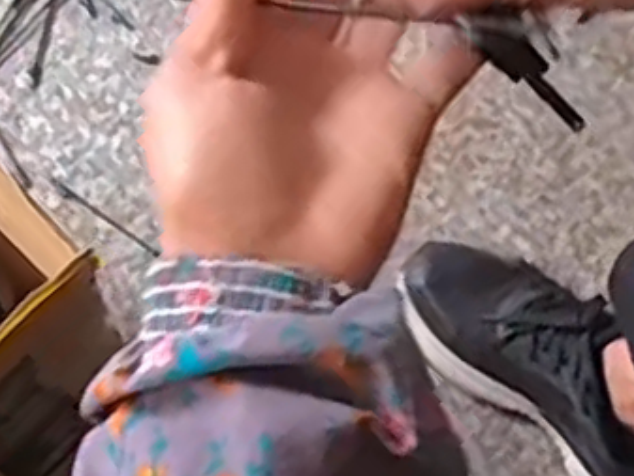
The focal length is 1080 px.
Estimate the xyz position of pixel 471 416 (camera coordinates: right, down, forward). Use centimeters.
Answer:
(10.7, 12.4, 75.4)

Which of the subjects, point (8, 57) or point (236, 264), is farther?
point (8, 57)

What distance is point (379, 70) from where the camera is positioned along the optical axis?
0.344 meters

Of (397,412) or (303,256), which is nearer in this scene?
(397,412)

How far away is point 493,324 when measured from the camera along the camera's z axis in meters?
0.709

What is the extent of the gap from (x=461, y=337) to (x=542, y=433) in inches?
3.57

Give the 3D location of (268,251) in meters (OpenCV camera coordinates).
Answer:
(-0.013, 0.004, 0.291)

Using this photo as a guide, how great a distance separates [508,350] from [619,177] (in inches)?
7.59

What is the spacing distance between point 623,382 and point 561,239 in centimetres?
17.5

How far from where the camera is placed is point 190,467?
10.46 inches

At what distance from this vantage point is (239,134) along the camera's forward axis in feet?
0.962

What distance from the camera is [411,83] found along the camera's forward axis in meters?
0.342

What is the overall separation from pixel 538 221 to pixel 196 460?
57.5cm

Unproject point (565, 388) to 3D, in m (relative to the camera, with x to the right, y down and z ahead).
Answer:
(0.154, 0.094, 0.682)

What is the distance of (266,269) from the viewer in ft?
0.929

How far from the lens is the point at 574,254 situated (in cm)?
79.9

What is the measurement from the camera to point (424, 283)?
2.407 feet

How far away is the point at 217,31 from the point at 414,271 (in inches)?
17.74

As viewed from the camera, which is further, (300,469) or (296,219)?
(296,219)

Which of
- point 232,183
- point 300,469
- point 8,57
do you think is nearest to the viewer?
point 300,469

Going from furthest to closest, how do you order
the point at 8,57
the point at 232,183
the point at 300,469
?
the point at 8,57
the point at 232,183
the point at 300,469

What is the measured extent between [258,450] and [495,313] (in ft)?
1.542

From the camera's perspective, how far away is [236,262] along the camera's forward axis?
28.4 centimetres
